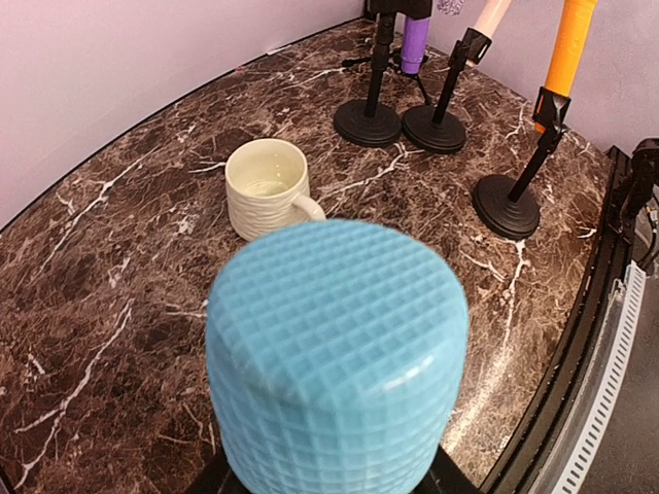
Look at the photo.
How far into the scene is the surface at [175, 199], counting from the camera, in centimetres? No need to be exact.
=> 45 cm.
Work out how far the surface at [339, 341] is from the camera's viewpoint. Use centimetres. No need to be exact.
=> 5 cm.
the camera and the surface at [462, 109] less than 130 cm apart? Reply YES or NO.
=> YES.
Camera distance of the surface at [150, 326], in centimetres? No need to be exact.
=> 36 cm.
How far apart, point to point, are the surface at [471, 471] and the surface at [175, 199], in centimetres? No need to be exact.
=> 49 cm.
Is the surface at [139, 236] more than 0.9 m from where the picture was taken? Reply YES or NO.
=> NO.
